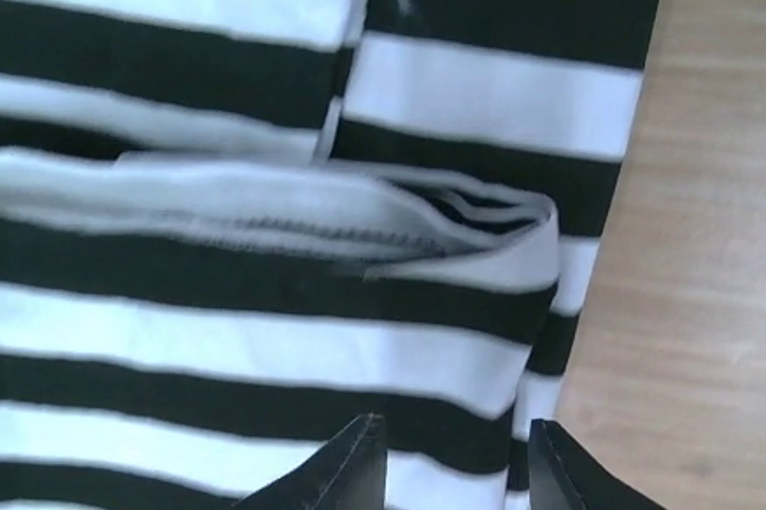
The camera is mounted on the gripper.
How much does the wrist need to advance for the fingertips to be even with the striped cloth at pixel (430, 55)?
roughly 7.4 cm

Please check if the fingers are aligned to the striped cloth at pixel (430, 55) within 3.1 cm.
no

